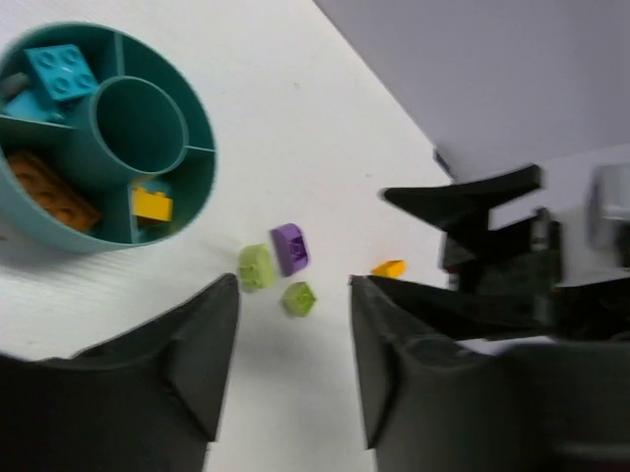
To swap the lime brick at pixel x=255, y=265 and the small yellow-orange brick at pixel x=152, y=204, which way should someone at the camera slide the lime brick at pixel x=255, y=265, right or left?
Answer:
Left.
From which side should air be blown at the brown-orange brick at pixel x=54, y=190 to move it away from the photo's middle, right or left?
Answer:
Right.
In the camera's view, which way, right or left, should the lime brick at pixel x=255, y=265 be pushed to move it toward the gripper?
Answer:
Right.
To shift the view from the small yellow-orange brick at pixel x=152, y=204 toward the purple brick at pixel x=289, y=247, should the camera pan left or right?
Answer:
Right.
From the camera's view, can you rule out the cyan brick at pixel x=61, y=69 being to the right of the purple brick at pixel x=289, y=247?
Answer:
Yes.
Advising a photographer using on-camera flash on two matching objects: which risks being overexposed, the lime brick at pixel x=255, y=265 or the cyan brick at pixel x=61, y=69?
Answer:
The cyan brick.
